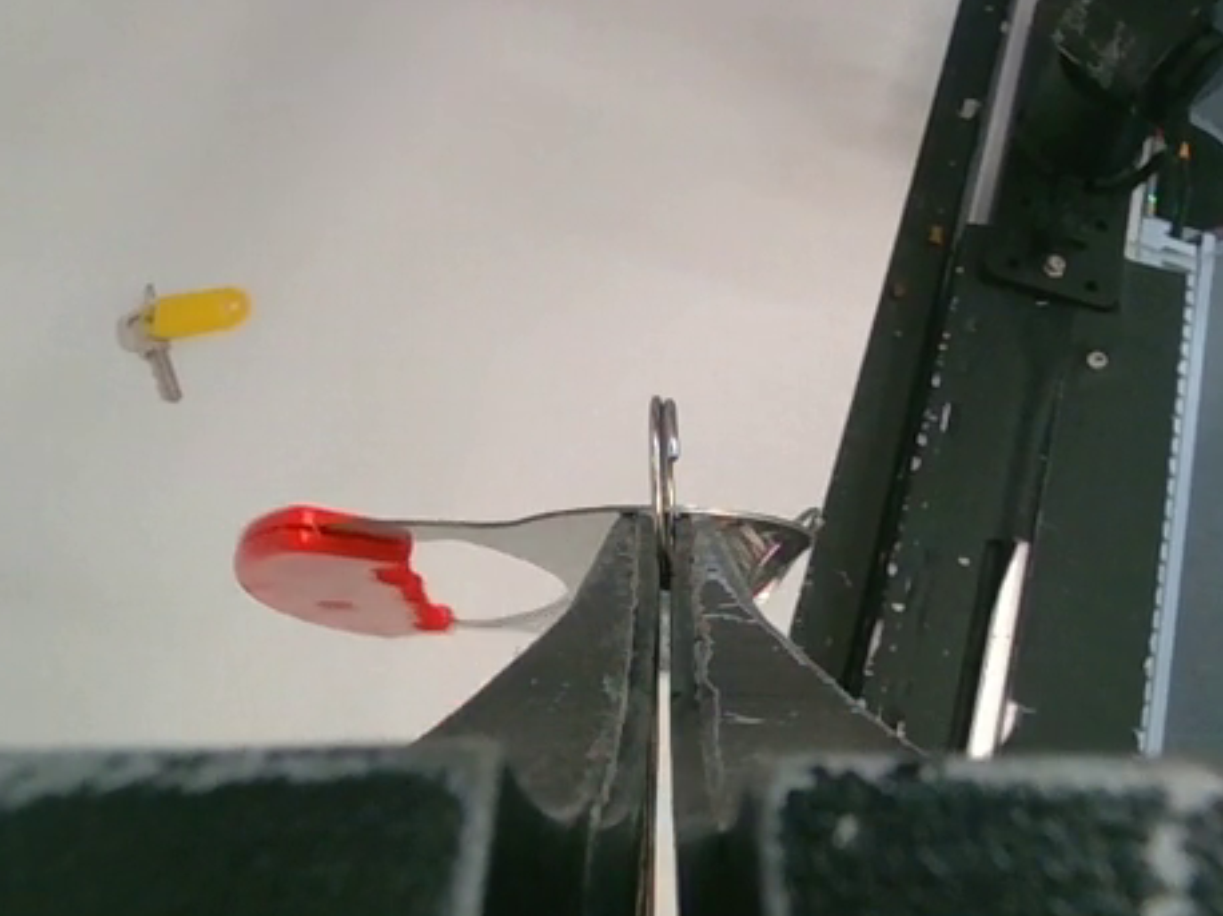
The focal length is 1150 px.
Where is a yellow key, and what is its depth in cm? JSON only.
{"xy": [188, 313], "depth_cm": 54.0}
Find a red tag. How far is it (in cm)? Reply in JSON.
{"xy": [308, 546], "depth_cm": 17.2}
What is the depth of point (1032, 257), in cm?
58.3
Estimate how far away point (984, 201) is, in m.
0.608
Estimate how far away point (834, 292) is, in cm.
57.9
